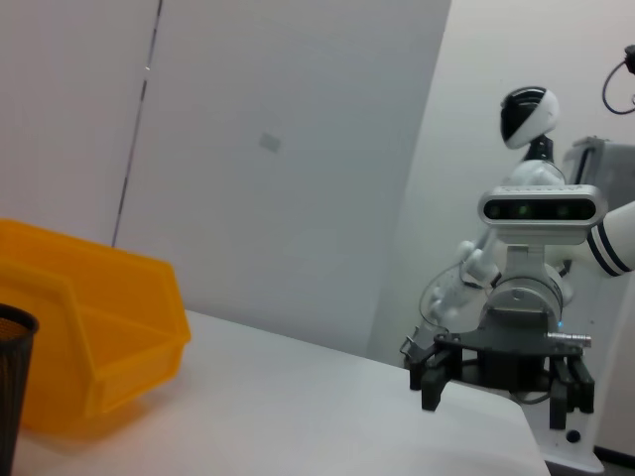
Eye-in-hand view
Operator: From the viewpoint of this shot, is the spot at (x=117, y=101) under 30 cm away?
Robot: No
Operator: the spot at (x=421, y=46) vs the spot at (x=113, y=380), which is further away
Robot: The spot at (x=421, y=46)
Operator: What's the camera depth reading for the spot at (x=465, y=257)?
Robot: 208.0 cm
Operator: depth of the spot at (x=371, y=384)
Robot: 71.5 cm
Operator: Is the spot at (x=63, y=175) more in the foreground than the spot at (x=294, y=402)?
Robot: No
